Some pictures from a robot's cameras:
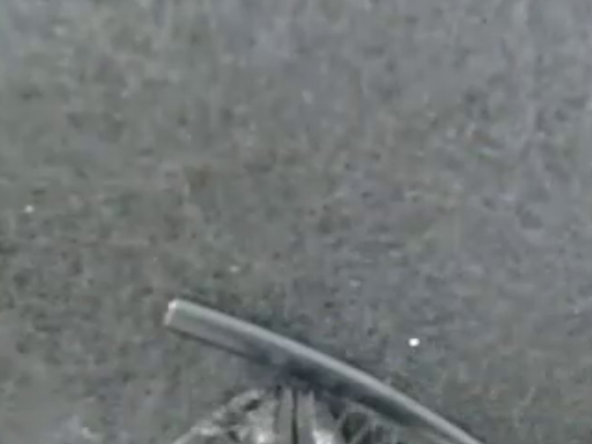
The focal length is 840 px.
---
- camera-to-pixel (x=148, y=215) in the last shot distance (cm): 11.0
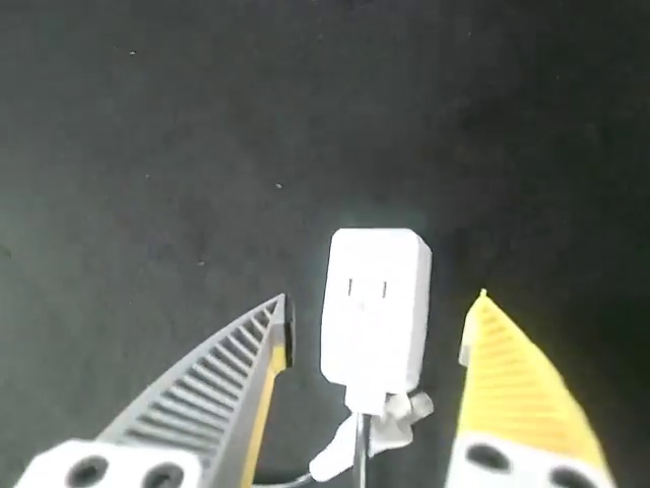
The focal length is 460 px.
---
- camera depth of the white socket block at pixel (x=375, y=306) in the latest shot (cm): 12.9
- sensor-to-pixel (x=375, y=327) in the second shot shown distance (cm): 12.9
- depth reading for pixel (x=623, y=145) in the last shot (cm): 14.1
